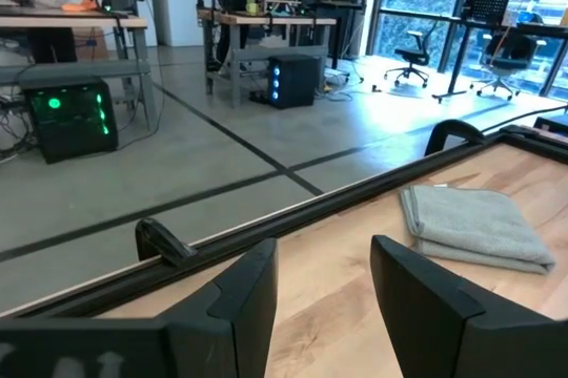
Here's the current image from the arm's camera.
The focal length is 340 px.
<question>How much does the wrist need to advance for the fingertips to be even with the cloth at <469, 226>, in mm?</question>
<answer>276 mm.</answer>
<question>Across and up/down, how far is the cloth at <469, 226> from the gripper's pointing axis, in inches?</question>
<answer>8 in right; 5 in down.</answer>
